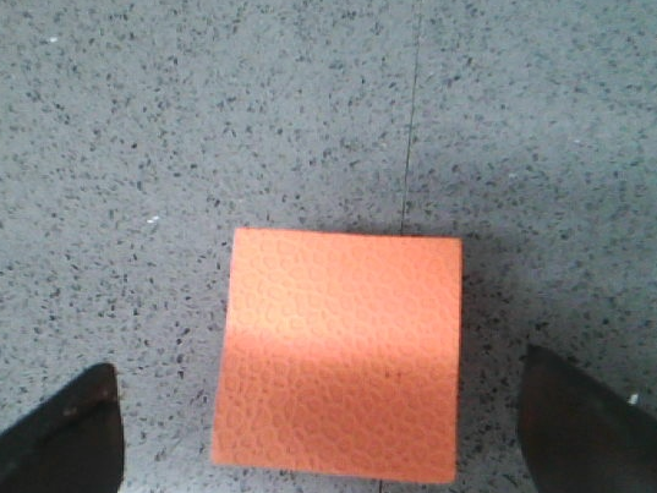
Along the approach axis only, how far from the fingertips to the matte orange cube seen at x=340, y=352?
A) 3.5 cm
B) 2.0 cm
A
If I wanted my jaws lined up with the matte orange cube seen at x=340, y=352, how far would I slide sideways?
0.5 cm right.
